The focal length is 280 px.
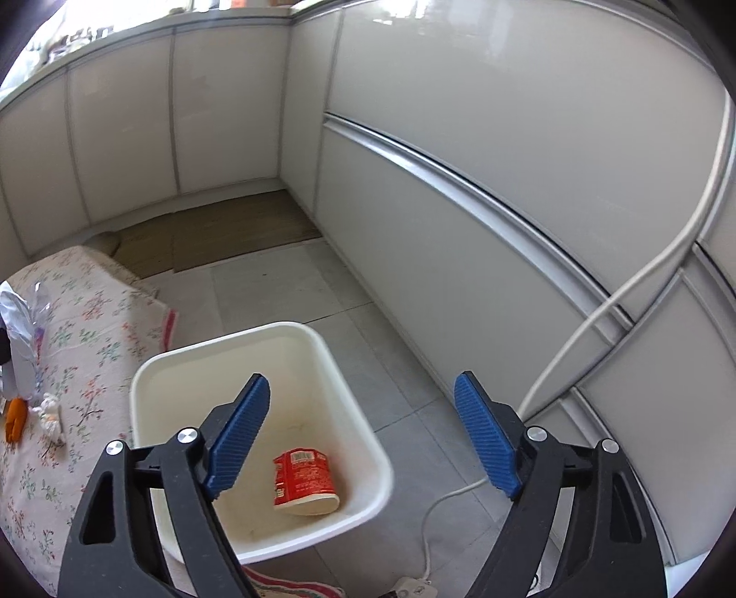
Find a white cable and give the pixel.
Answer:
(598,313)

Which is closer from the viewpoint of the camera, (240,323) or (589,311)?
(589,311)

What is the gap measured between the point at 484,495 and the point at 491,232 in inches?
18.41

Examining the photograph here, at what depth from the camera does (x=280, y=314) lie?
65.0 cm

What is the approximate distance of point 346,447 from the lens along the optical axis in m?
0.287

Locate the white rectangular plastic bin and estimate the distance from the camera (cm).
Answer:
(142,382), 22.4 cm

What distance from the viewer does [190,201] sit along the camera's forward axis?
883 millimetres

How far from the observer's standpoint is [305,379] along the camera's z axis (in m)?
0.343

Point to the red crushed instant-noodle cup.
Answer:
(303, 479)

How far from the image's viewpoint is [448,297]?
419mm

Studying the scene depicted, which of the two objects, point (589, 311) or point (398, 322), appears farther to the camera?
point (398, 322)

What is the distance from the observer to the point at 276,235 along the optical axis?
86.1 centimetres

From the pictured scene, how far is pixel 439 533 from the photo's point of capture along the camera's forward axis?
362 millimetres

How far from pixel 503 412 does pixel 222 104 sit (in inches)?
41.76

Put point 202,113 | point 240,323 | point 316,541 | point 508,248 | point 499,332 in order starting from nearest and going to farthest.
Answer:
point 316,541, point 508,248, point 499,332, point 240,323, point 202,113

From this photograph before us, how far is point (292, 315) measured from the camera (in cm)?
65.6

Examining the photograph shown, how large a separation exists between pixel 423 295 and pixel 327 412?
25.4 cm

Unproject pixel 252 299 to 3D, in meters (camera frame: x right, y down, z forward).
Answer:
(-0.276, -0.013, 0.670)

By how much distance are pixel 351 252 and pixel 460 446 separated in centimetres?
49.0

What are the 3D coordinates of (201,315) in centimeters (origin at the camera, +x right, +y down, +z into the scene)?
(-39.1, 2.8, 60.7)
